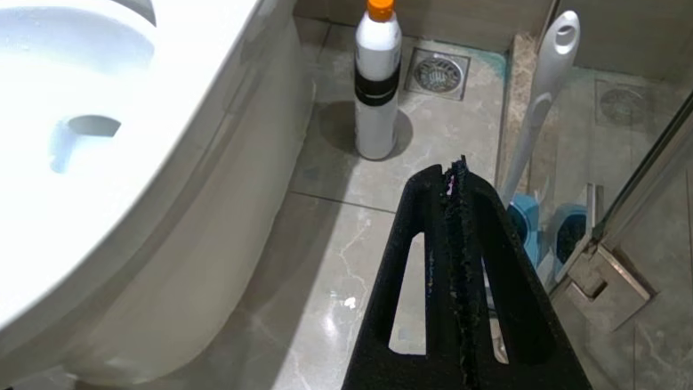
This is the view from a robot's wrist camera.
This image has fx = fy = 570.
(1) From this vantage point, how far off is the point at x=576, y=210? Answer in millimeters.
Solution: 486
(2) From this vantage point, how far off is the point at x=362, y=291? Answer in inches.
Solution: 30.2
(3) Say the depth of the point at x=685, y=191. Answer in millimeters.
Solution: 339
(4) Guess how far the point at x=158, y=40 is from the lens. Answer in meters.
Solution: 0.459
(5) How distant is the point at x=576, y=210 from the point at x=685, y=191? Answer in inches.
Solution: 5.8
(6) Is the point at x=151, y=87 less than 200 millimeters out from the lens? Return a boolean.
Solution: false
